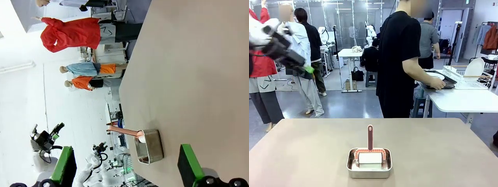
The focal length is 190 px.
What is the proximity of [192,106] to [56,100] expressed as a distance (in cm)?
547.1

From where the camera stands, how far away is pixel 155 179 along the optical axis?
2.379ft

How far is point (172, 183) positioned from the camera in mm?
547

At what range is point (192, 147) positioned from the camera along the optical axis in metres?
0.407

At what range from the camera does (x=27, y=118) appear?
486.0cm

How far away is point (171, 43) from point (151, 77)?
0.638 ft

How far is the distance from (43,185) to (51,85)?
582.9 cm

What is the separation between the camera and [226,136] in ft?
0.939

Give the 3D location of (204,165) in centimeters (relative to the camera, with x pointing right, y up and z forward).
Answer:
(17.3, -15.5, 36.2)

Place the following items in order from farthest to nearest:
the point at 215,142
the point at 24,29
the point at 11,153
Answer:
the point at 11,153, the point at 24,29, the point at 215,142

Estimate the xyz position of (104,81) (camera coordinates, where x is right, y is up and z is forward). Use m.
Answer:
(-0.622, 0.363, 5.700)

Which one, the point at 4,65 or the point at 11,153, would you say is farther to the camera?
the point at 4,65

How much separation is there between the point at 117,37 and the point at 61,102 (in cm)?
360.0

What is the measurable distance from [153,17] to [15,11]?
12.722 feet

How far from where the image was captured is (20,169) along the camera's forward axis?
14.029 ft

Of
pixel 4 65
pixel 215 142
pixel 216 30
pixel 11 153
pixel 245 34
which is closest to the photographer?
pixel 245 34

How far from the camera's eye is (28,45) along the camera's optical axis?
4.494 meters

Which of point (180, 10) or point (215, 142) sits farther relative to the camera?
point (180, 10)

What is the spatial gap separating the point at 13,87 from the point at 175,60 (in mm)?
5734

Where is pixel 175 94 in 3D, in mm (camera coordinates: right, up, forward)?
(130, -2, 474)

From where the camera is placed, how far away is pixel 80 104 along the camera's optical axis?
18.205 feet

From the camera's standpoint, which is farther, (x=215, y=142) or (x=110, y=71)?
(x=110, y=71)

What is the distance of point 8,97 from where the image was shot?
484.8 cm
